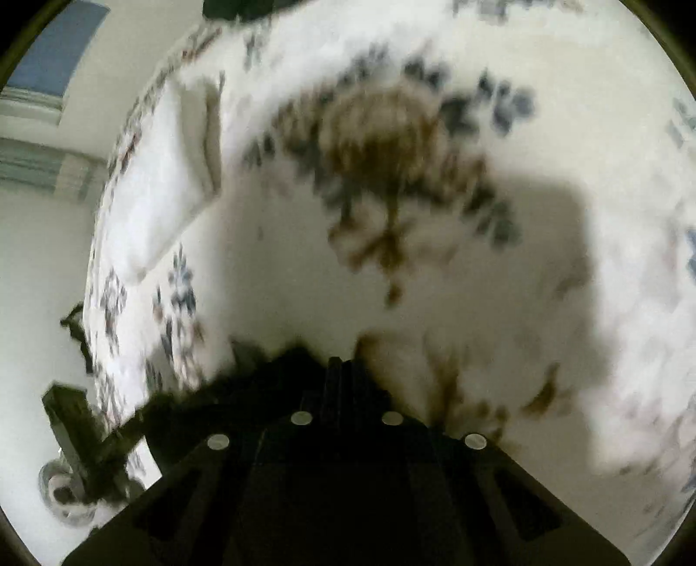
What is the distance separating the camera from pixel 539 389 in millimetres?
123

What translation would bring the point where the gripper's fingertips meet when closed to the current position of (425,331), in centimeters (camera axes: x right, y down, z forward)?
(4.8, -1.5, 3.2)

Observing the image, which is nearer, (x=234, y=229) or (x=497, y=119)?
(x=497, y=119)

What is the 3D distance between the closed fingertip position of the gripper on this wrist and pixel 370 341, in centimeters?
5.1

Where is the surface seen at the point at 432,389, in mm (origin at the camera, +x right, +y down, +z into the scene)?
(53, 58, 156)

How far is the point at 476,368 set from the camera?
14.4cm

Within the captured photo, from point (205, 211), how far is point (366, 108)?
0.694 feet

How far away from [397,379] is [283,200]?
17.4 cm

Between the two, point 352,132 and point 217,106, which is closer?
point 352,132

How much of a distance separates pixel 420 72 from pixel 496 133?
92 mm

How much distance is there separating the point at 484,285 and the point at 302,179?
167 millimetres

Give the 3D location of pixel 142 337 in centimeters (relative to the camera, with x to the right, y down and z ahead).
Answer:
(-34.6, 6.9, 35.9)

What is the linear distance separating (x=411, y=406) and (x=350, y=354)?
0.055 meters

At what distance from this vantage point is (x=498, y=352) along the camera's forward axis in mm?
138

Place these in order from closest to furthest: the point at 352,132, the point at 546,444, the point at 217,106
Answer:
the point at 546,444, the point at 352,132, the point at 217,106

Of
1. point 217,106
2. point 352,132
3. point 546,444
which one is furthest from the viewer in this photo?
point 217,106

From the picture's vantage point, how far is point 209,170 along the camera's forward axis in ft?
0.917

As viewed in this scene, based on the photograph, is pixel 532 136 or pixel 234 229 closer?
pixel 532 136

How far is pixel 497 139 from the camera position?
0.140m

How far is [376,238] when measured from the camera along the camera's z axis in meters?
0.181

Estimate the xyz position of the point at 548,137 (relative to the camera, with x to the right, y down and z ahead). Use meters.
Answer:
(0.138, -0.108, 0.121)

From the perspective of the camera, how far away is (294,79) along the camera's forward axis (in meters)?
0.234

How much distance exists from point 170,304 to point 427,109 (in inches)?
14.44

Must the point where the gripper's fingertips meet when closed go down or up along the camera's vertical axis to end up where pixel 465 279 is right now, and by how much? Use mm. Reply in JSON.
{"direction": "up", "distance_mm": 46}

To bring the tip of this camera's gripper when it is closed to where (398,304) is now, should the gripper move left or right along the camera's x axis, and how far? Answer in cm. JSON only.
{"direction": "right", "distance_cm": 3.2}

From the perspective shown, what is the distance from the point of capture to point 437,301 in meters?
0.158

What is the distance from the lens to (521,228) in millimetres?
134
